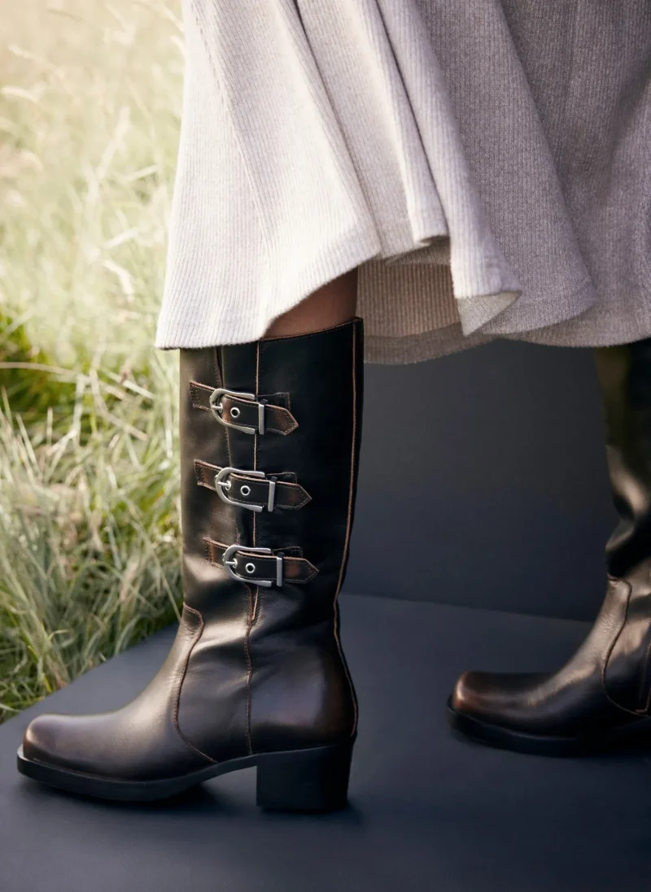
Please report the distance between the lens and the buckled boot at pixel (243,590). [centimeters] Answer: 116.7 centimeters.
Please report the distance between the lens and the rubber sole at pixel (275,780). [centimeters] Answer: 116.8 centimeters.
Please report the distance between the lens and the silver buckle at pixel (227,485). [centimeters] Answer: 114.3 centimeters.
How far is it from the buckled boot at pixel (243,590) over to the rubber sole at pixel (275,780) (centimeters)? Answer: 16.4 centimeters.
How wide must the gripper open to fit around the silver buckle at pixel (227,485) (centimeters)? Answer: 3.1 centimeters.
